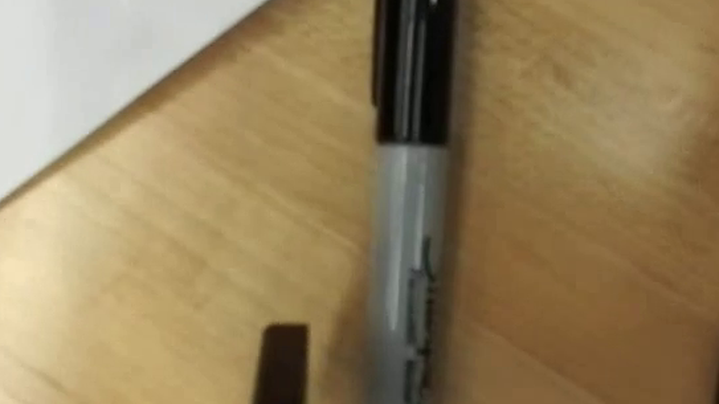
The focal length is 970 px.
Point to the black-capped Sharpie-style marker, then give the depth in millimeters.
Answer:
[409, 247], 170 millimeters

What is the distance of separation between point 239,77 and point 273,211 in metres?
0.026

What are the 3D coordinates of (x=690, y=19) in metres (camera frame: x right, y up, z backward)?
(0.057, 0.032, -0.173)

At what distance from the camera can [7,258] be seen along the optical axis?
7.38 inches

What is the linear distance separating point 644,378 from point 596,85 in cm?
5.3

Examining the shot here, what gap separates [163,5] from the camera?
0.597ft

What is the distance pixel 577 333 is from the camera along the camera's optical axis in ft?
0.572

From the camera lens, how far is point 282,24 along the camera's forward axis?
0.181 m

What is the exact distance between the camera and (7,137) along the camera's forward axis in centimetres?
18.6

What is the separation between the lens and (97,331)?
7.30 inches

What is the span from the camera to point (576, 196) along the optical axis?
0.573 feet

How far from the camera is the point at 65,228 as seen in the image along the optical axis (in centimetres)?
18.6

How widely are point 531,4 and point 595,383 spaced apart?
0.226ft

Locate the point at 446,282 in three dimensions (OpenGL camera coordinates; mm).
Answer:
(16, -15, -177)
